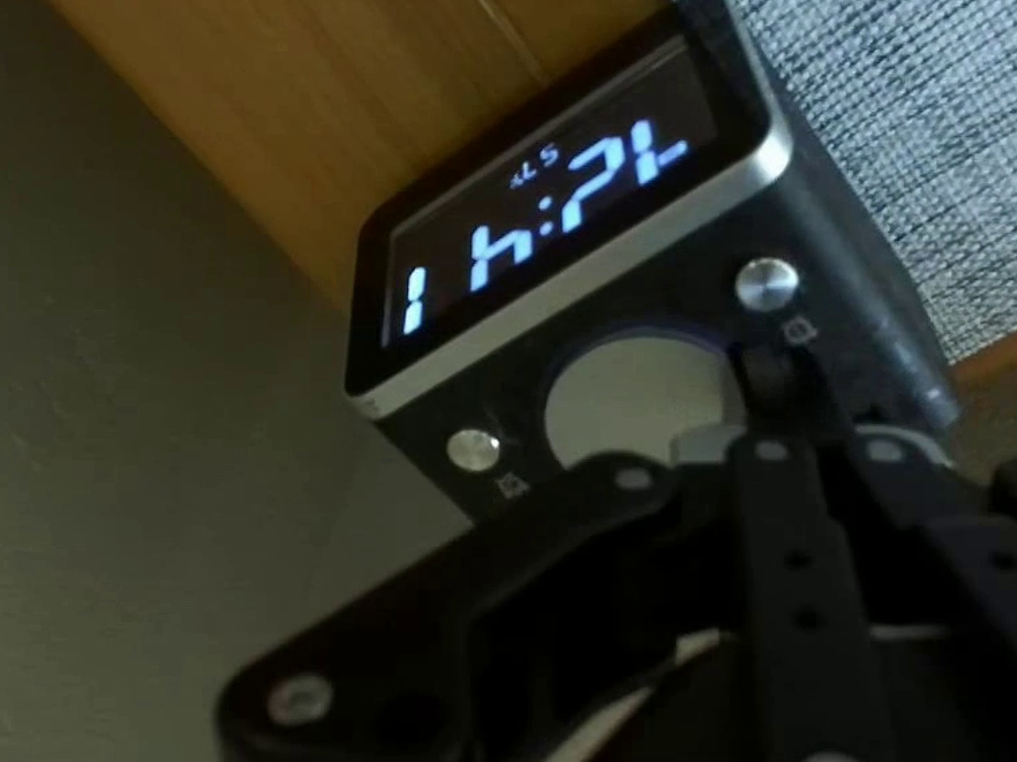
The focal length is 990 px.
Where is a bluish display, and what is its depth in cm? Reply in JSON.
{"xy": [605, 151], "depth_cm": 19.4}
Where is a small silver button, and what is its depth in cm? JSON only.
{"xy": [767, 282], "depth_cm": 17.3}
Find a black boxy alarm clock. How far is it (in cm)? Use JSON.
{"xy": [647, 212], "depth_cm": 17.4}
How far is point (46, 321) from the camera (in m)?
0.471
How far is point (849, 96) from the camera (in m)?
0.219
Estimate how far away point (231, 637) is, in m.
0.507
